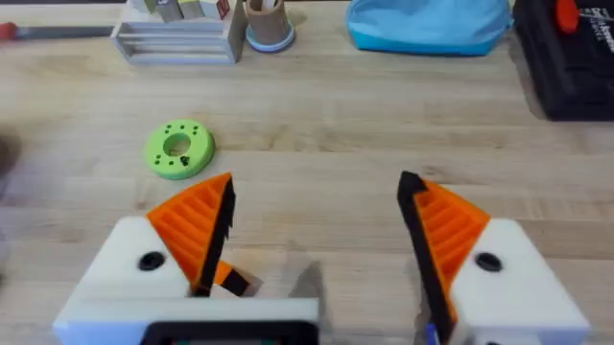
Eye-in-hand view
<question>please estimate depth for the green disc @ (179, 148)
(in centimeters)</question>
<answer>About 49.2 cm</answer>
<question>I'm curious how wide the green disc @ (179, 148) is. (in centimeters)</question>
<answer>About 8.8 cm</answer>
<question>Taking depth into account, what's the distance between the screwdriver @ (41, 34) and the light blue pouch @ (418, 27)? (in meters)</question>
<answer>About 0.632 m</answer>
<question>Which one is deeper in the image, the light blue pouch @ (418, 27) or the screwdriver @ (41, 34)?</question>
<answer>The screwdriver</answer>
